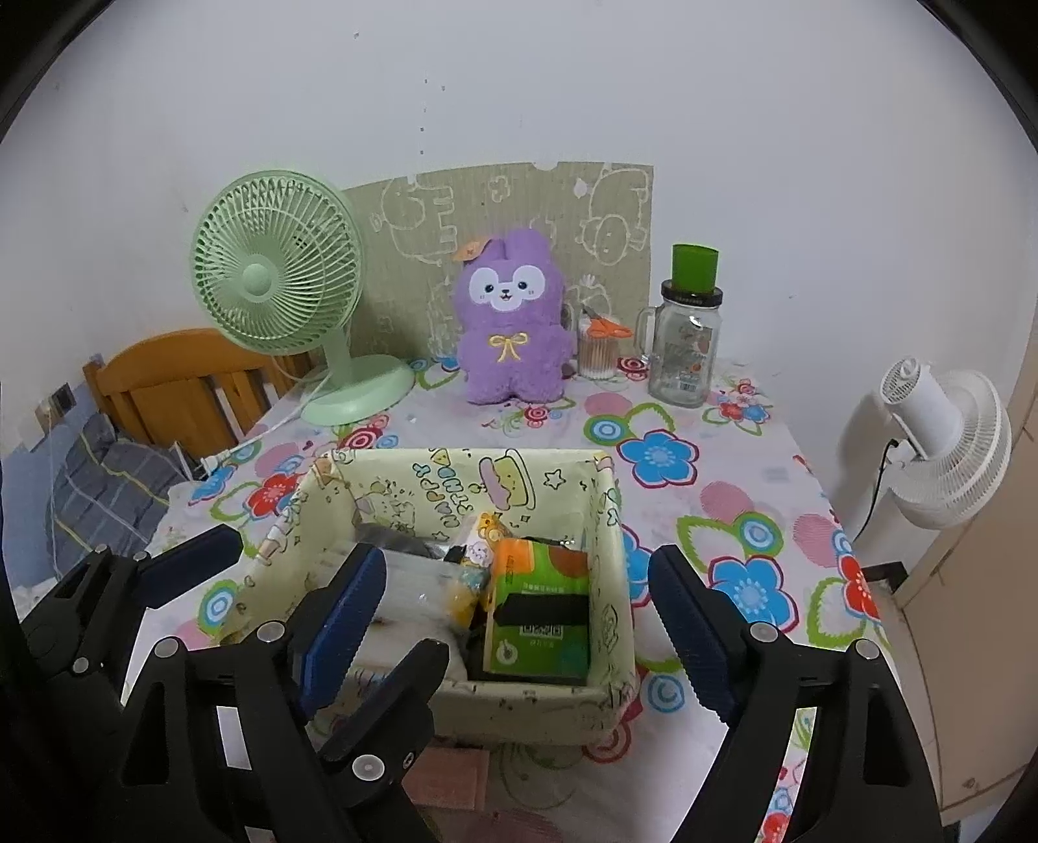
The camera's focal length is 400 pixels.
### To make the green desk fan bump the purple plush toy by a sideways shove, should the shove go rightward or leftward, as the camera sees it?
rightward

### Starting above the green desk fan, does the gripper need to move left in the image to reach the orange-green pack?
no

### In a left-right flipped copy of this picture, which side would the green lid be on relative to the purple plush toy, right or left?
left

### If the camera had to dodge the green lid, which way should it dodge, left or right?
left

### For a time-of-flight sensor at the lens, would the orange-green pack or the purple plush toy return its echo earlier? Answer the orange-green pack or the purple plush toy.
the orange-green pack

